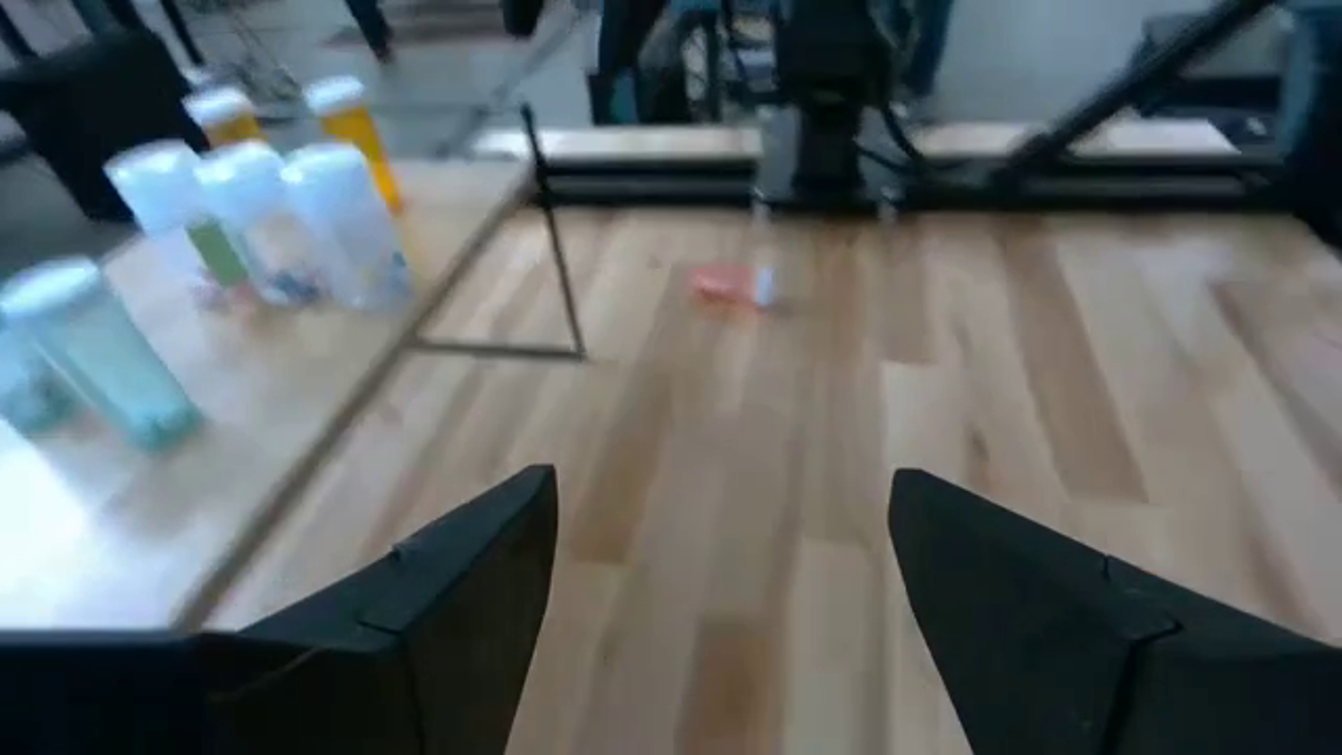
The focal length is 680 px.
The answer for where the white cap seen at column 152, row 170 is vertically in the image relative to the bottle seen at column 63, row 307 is up.
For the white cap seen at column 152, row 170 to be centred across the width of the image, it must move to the right.
